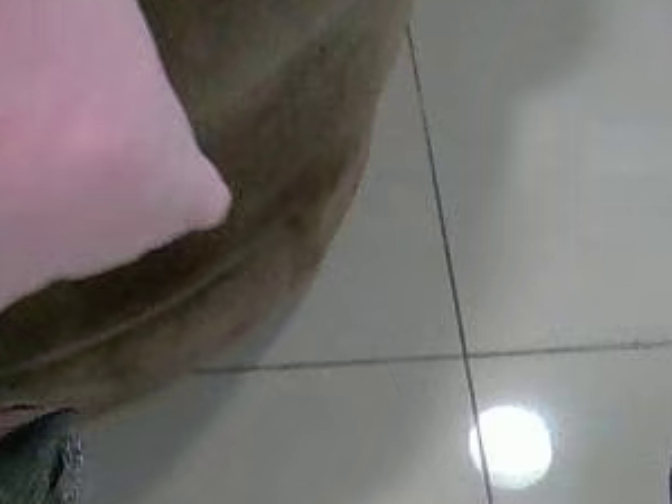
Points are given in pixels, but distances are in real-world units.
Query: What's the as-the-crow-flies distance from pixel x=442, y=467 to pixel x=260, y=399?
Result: Approx. 16.3 cm
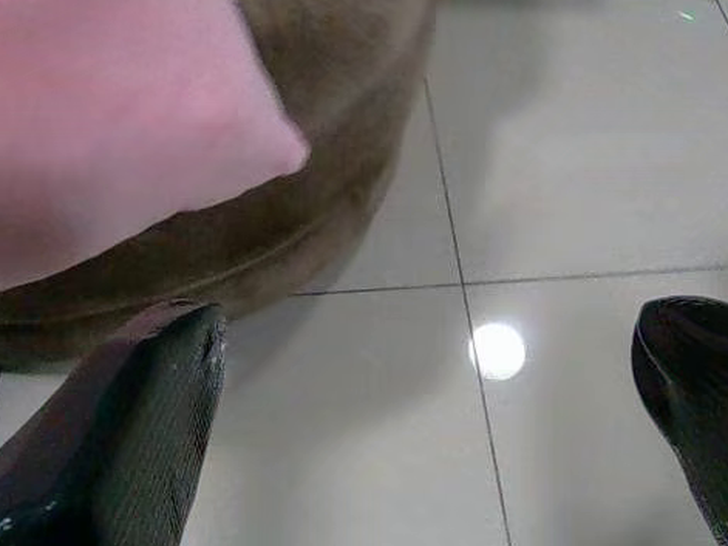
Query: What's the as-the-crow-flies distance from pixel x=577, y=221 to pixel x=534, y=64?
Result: Approx. 29.9 cm
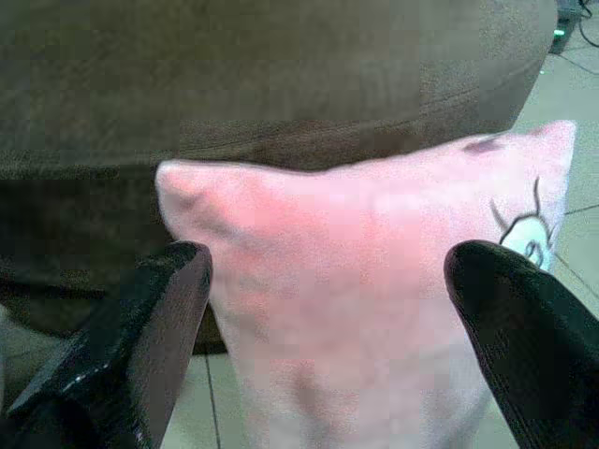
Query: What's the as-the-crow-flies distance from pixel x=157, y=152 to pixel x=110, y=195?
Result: Approx. 4.7 cm
